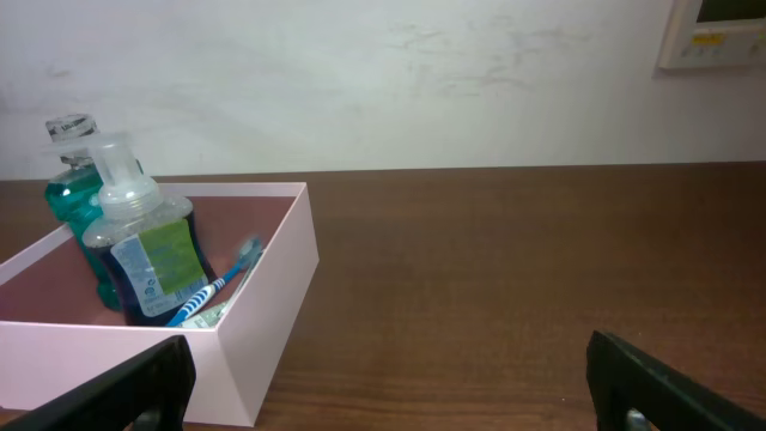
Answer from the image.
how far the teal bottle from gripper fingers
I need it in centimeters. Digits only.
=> 32.8
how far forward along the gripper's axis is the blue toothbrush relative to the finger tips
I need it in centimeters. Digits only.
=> 20.6
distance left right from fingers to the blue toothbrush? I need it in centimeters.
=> left by 16.7
